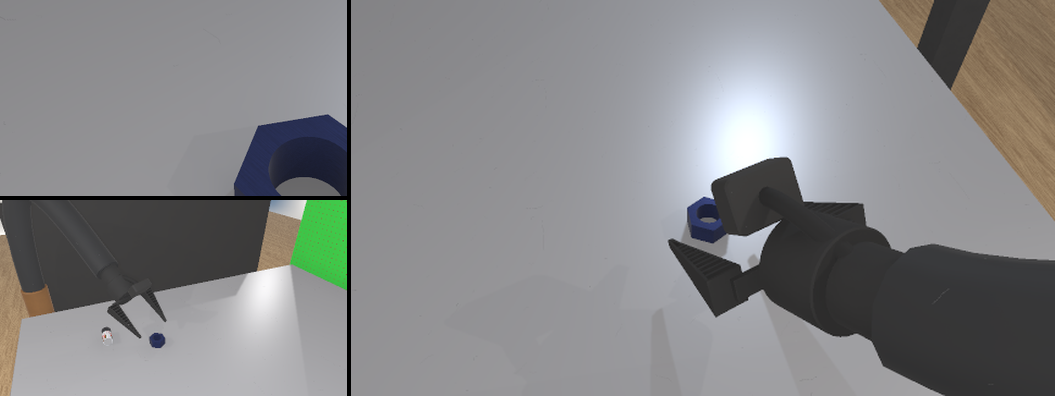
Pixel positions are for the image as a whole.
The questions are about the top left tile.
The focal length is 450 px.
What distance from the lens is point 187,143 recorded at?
0.162 m

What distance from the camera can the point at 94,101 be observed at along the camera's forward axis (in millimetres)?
184

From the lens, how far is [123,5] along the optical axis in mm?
231

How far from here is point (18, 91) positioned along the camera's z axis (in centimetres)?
19.4
